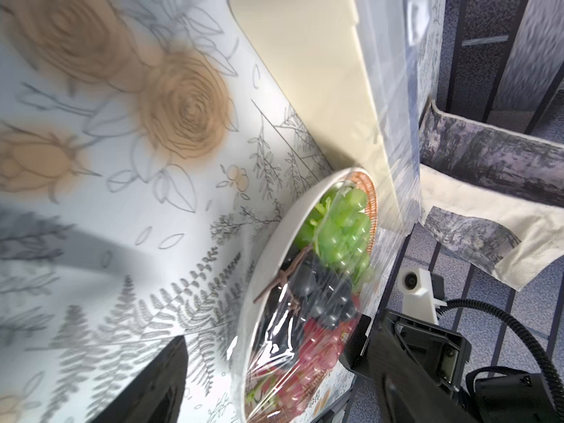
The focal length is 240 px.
Project the fingertip-to-plastic wrap at pixel (331, 250) vector onto the approach axis: how long is it, in m? No need to be exact.
Answer:
0.08 m
In image terms, is the plastic wrap at pixel (331, 250) left of the end effector?
Answer:
nope
